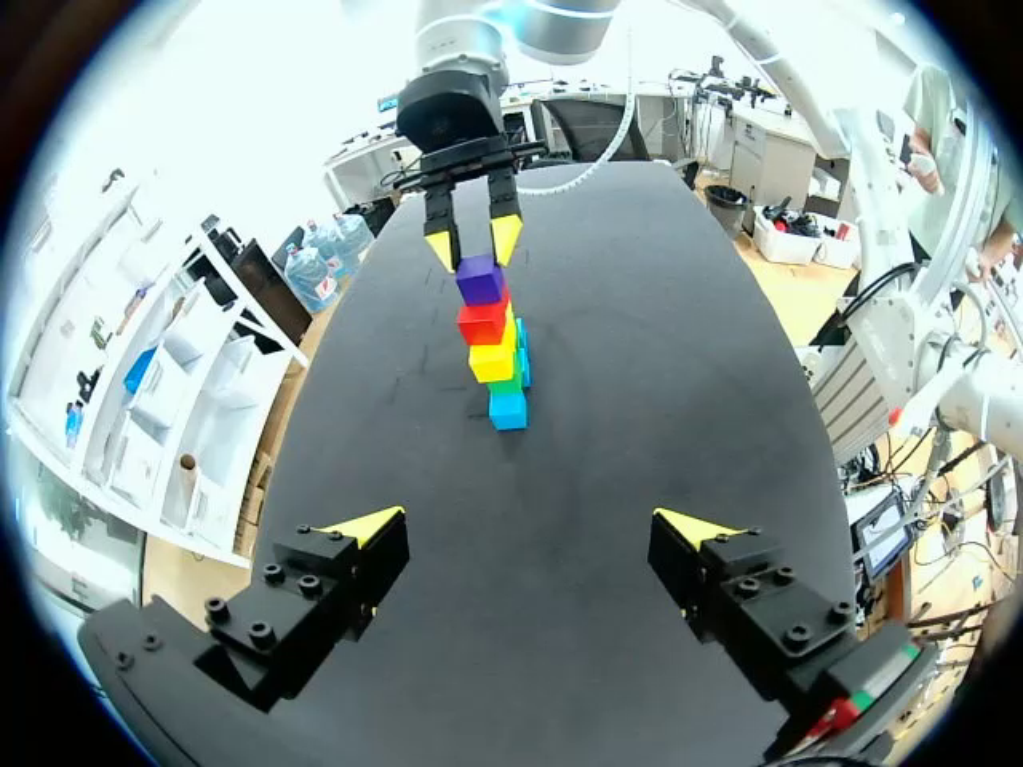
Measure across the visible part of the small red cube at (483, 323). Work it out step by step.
True size ~ 3.8 cm
Edges: (462, 333), (505, 313)
Size in the image = sqrt((505 - 462)**2 + (333 - 313)**2) = 47 px
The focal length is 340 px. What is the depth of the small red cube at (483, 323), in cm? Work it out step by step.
Depth = focal length * true size / size in the image = 340 * 3.8 / 47 = 27.5 cm
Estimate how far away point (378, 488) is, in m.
0.321
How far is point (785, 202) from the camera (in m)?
1.270
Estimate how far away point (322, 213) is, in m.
2.201
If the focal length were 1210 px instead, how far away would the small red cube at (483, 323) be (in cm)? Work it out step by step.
Depth = focal length * true size / size in the image = 1210 * 3.8 / 47 = 97.8 cm
